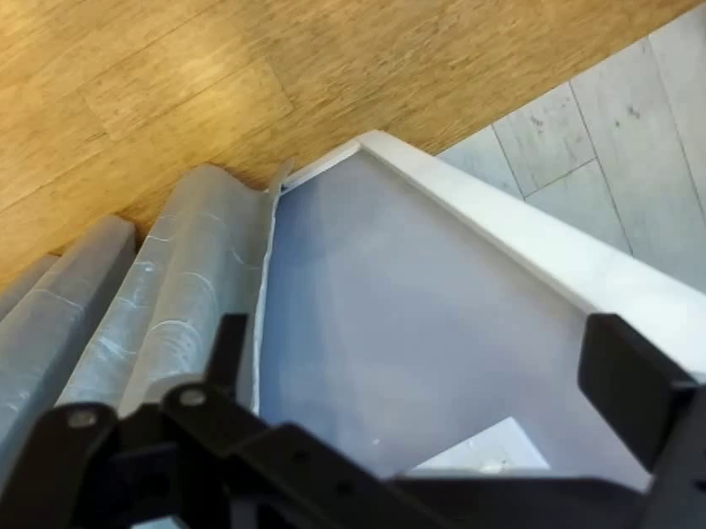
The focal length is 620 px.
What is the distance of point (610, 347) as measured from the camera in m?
0.151

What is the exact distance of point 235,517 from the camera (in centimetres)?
9.5

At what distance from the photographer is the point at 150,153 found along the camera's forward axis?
4.264 ft

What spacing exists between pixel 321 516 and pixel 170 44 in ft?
4.280

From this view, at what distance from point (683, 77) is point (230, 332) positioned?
1548mm

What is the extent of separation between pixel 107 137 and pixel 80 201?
0.156 meters

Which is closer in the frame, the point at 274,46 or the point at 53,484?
the point at 53,484

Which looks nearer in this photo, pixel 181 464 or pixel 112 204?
pixel 181 464

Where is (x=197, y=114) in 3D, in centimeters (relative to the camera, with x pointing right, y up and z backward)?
(-33.1, 31.9, -128.9)

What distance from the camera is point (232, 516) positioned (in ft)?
0.313

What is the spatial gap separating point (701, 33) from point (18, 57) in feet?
4.696

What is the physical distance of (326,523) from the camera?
0.079 metres

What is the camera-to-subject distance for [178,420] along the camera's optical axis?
0.350 ft

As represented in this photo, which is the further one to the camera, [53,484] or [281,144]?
[281,144]

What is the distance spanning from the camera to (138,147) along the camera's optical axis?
50.85 inches

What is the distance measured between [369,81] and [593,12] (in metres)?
0.489

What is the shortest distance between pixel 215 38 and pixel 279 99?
176 millimetres

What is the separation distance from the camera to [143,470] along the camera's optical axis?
108mm

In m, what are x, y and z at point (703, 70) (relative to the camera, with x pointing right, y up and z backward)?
(0.763, 0.424, -1.427)

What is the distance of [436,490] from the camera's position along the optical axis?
97mm

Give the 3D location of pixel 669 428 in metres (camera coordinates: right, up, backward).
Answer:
(0.064, -0.034, -0.131)
